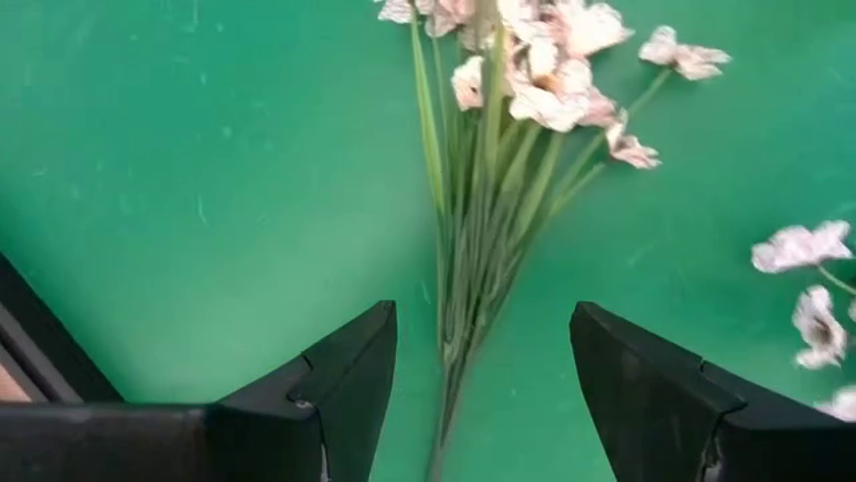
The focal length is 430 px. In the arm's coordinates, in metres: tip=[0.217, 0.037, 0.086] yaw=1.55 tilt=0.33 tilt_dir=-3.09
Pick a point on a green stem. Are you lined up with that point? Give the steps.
Green stem: pixel (831, 276)
Spot straight below the gripper: (459, 283)
Error right in the image ≈ 0.172 m
Error up in the image ≈ 0.003 m
Image right, in the arm's axes = (cos(yaw), sin(yaw)) = (cos(1.55), sin(1.55)) = (0.021, 1.000)
Image up, in the arm's axes = (-sin(yaw), cos(yaw)) = (-1.000, 0.021)
Move = error right × image right + error up × image up = 0.172 × (0.021, 1.000) + 0.003 × (-1.000, 0.021) = (0.001, 0.172) m
New position = tip + move = (0.217, 0.037) + (0.001, 0.172) = (0.218, 0.209) m
Length of the move = √(0.001² + 0.172²) = 0.172 m
Lined up (within 0.02 m)? 0.172 ≥ 0.02, so no
